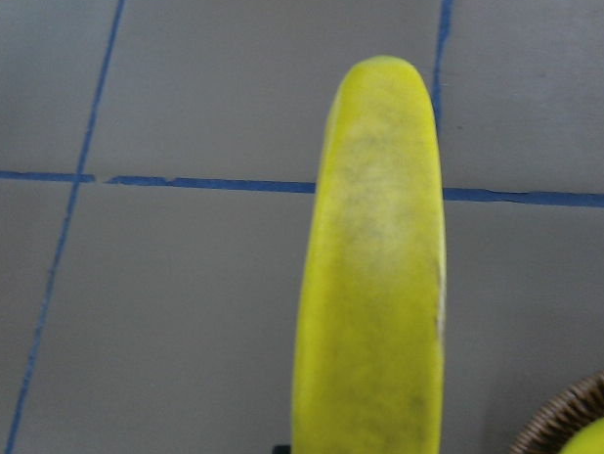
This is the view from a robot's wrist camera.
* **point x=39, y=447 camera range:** 0.45 meters
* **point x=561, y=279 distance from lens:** 0.32 meters
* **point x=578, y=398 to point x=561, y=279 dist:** 0.08 meters
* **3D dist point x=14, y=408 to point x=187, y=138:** 0.33 meters
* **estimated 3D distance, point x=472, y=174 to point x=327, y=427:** 0.29 meters
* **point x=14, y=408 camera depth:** 0.47 meters
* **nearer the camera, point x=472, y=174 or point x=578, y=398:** point x=578, y=398
